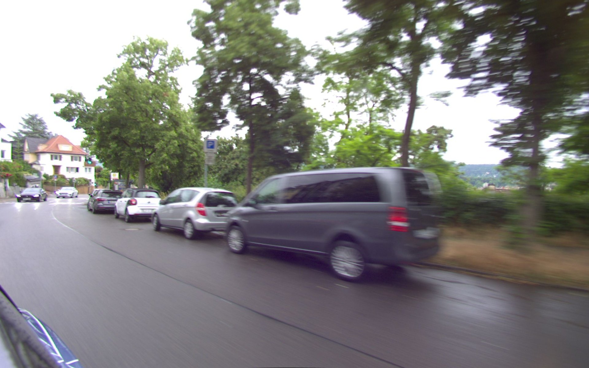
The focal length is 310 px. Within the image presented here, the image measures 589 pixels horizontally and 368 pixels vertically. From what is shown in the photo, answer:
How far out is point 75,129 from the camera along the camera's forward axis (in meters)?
21.6

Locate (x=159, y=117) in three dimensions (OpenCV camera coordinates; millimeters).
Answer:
(-10137, -4942, 23749)

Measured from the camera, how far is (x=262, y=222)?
652 cm

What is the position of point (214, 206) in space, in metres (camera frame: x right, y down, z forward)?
(-2.29, 0.70, 9.28)

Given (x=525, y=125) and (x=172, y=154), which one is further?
(x=172, y=154)

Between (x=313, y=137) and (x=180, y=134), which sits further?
(x=180, y=134)

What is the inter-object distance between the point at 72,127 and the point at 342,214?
23.2m

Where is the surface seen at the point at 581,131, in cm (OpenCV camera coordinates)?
(1211, -210, 1270)

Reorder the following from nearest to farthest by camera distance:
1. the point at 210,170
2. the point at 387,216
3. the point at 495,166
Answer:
the point at 387,216 → the point at 495,166 → the point at 210,170

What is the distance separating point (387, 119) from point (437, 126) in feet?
13.2

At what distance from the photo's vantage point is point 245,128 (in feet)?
40.8

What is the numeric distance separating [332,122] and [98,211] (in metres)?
16.0

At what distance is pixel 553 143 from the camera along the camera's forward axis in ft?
18.4

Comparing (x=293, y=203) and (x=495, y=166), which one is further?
(x=495, y=166)

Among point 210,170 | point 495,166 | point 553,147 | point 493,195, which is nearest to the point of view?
point 553,147

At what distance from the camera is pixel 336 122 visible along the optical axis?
71.1 ft

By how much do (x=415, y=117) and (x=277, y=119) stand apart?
19.9 ft

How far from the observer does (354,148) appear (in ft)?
54.1

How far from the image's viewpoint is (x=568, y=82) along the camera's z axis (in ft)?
18.1

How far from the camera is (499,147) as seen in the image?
9.19 metres

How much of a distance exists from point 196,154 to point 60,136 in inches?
3006

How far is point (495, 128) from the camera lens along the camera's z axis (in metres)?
9.15

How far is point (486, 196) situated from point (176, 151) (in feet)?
62.1
